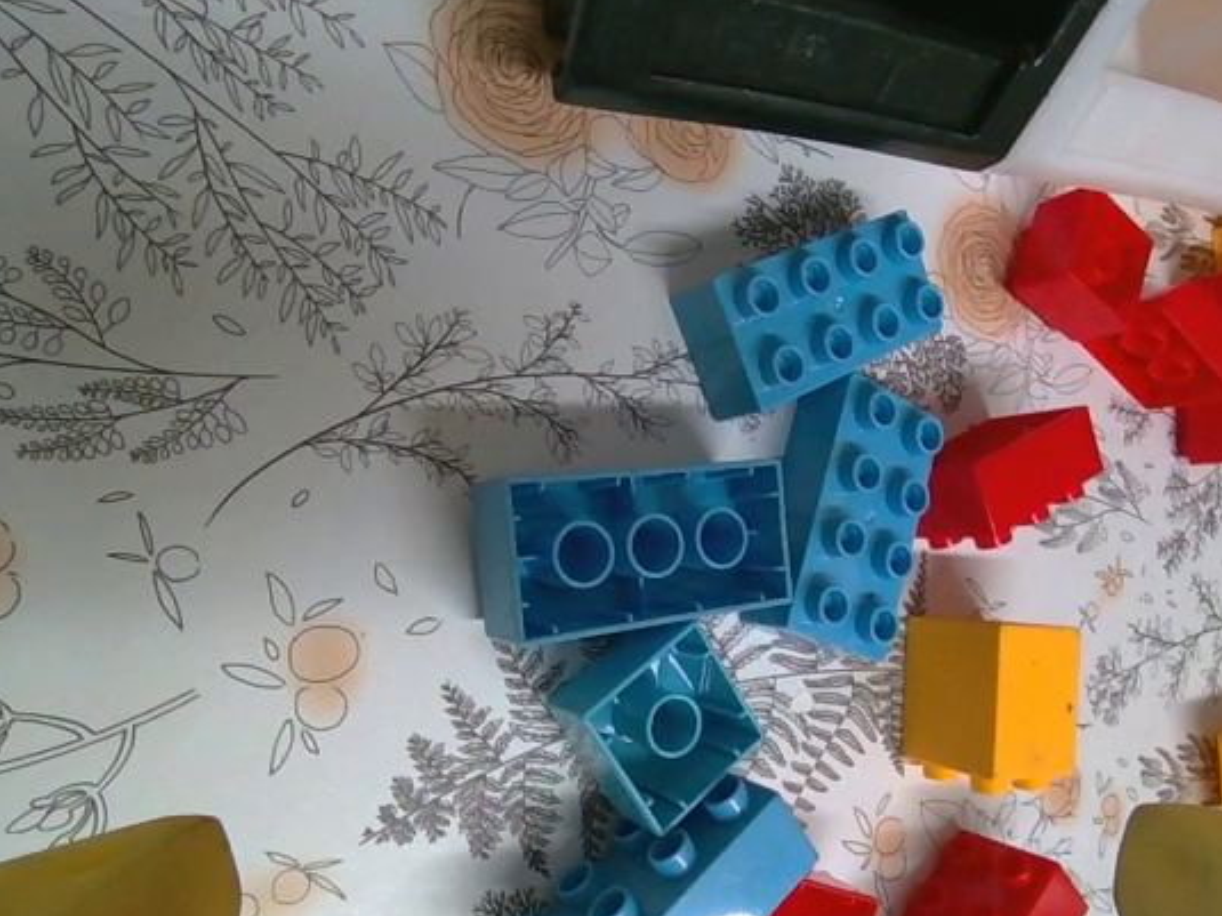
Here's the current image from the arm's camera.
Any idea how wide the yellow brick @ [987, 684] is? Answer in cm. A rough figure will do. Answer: 4
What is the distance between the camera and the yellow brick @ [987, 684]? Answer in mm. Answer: 219
